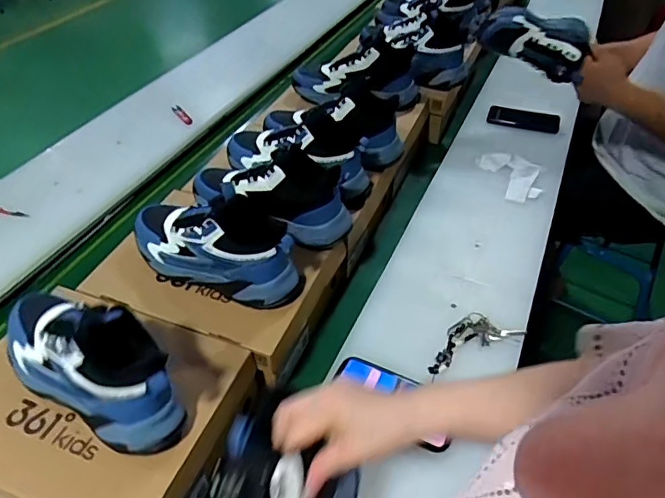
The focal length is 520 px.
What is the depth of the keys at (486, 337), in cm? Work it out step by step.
Opposite edges: (428, 373), (525, 330)
Physical size across the line of sight ≈ 15.9 cm
Size in the image = sqrt((525 - 428)^2 + (373 - 330)^2) = 106 px
Depth = focal length * physical size / size in the image = 520 * 15.9 / 106 = 78.0 cm
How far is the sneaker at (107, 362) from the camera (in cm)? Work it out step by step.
Opposite edges: (14, 305), (185, 426)
Physical size across the line of sight ≈ 23.3 cm
Size in the image = sqrt((185 - 14)^2 + (426 - 305)^2) = 209 px
Depth = focal length * physical size / size in the image = 520 * 23.3 / 209 = 58.0 cm
